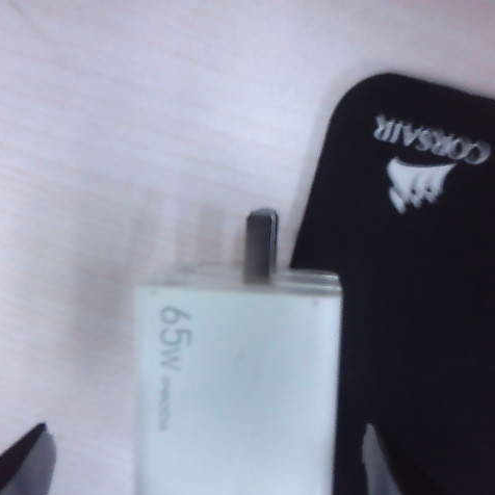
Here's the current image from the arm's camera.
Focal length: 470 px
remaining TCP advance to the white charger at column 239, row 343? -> 1.0 centimeters from the fingertips.
